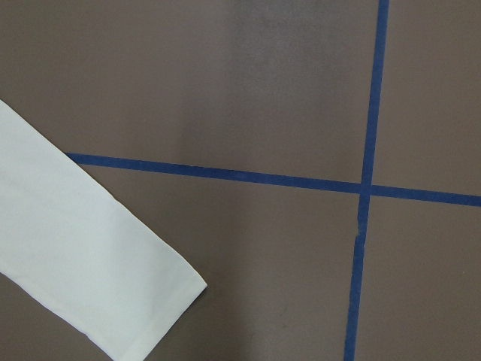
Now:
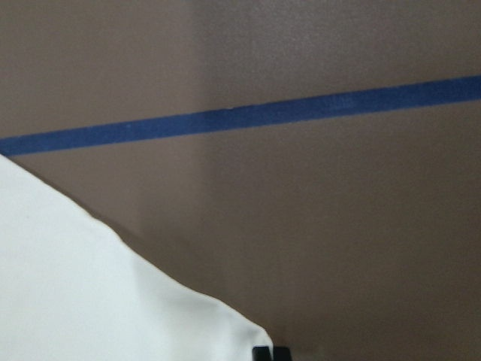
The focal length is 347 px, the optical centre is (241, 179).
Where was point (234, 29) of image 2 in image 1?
[201, 129]
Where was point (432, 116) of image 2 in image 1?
[278, 189]
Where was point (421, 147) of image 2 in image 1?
[270, 201]
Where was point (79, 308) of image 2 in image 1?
[93, 248]
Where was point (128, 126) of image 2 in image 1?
[140, 162]
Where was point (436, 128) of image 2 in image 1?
[278, 194]
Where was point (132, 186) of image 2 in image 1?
[135, 192]
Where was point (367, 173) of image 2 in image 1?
[246, 208]
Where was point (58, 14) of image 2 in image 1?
[115, 97]
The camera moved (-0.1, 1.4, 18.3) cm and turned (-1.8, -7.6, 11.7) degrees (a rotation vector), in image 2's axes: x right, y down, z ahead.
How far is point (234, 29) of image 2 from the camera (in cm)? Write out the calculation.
In image 1: (201, 129)
Lens distortion: small
Without the rotation = (201, 129) rotated by (1.8, 7.6, -11.7) degrees = (236, 123)
Parallax in y = 123 - 29 = 94 px
Pixels from centre = 123 - 179 = -56 px
Depth = (focal length × move down - pixels from centre × move ahead) / parallax = (347 × 1.4 - (-56) × 18.3) / 94 = (485.8 - (-1024.8)) / 94 = 1510.6 / 94 = 16.1 cm
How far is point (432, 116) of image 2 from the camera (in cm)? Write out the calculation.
In image 1: (278, 189)
Lens distortion: small
Without the rotation = (278, 189) rotated by (1.8, 7.6, -11.7) degrees = (325, 166)
Parallax in x = 325 - 432 = -107 px
Pixels from centre = 325 - 241 = 84 px
Depth = (focal length × move right - pixels from centre × move ahead) / parallax = (347 × (-0.1) - 84 × 18.3) / (-107) = (-34.7 - 1537.2) / (-107) = -1571.9 / (-107) = 14.7 cm
